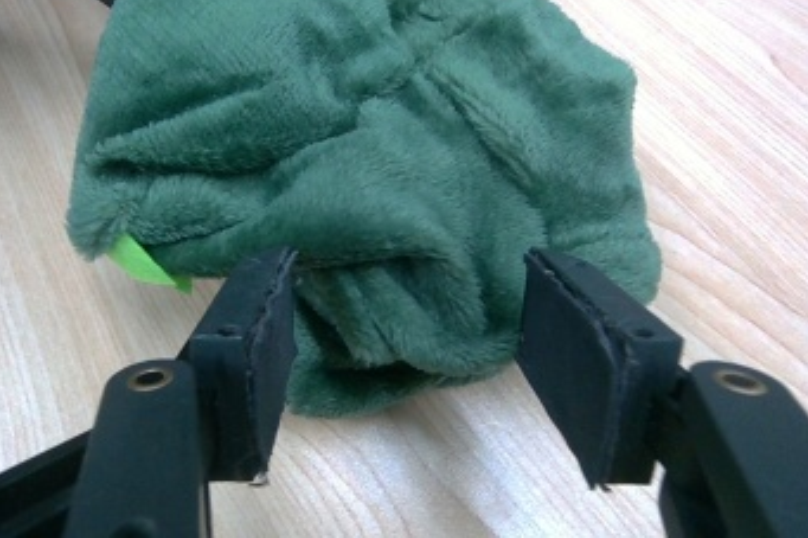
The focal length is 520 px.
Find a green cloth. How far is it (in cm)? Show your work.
Location: (366, 117)
Edges: (72, 193), (640, 193)
Span in pixels = 640 - 72 = 568 px
Actual span: about 14.1 cm
Depth = focal length * actual span / span in pixels = 520 * 14.1 / 568 = 12.9 cm
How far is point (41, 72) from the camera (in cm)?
20.4
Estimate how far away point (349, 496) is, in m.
0.133
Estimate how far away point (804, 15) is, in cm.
23.0
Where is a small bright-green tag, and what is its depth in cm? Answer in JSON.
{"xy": [129, 254], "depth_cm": 12.4}
